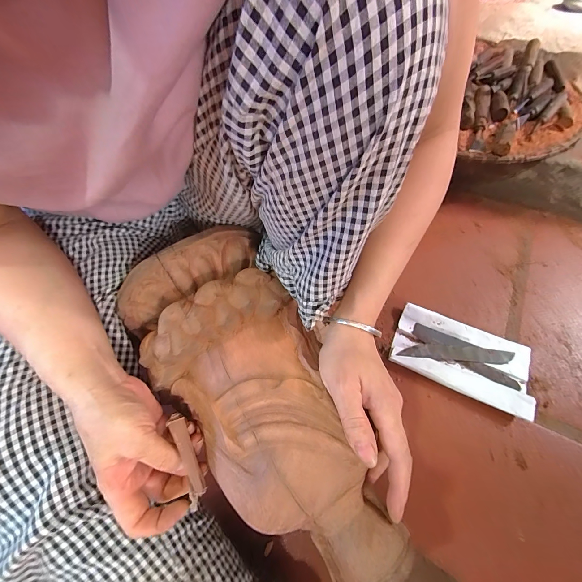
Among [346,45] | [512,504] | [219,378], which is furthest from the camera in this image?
[512,504]

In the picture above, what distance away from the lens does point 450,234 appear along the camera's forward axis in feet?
1.920

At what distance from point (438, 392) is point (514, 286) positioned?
262 mm

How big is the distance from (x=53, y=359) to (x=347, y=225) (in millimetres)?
261

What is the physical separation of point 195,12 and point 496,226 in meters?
0.665

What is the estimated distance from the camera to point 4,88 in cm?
15.2

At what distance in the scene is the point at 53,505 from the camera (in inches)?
8.47

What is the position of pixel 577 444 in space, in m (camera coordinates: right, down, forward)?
(0.419, 0.225, 0.406)

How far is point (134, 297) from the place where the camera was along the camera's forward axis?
30.1cm

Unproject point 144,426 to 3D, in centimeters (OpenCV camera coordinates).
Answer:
(-12.1, 11.2, 22.7)

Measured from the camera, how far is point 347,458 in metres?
0.215

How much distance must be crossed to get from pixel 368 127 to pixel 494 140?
565 mm

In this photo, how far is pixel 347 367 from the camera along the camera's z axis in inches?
9.07

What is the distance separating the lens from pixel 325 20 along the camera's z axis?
0.114 meters

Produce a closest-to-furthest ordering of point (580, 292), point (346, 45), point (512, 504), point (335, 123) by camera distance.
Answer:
1. point (346, 45)
2. point (335, 123)
3. point (512, 504)
4. point (580, 292)

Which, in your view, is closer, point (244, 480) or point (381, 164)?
point (381, 164)

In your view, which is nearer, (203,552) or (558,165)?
(203,552)

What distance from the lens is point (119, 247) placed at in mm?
343

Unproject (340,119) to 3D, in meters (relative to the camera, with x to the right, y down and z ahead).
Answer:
(0.024, -0.083, 0.140)

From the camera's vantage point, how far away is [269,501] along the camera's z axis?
20.7cm

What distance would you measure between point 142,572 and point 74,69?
0.374m

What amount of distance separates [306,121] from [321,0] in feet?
0.138

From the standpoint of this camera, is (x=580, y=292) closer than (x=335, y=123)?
No
